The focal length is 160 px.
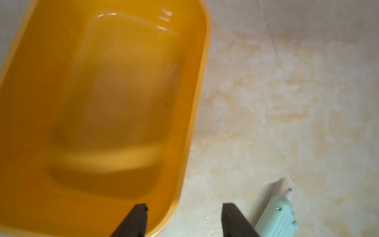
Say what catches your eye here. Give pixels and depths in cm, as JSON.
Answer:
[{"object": "storage box", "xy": [1, 178], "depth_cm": 13.1}]

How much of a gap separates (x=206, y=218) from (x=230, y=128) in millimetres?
111

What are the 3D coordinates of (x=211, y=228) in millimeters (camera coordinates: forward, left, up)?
(199, -27, -128)

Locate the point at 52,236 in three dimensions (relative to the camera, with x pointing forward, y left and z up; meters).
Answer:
(0.112, 0.101, -0.081)

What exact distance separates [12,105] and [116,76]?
10.1 cm

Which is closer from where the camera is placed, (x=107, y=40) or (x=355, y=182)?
(x=107, y=40)

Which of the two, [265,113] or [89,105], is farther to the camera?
[265,113]

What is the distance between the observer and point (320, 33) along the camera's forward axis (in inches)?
11.43

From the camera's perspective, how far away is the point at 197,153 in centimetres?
21.0

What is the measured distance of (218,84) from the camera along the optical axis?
0.762 ft

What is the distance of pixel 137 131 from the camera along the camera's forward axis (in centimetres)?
19.7

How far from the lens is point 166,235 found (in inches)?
7.33

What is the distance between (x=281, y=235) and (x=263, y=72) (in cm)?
20.5

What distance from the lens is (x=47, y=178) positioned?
0.551 ft

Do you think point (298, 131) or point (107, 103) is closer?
point (107, 103)

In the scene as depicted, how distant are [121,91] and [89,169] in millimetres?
95

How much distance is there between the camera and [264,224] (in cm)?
20.1

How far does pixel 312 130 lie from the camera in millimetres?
253
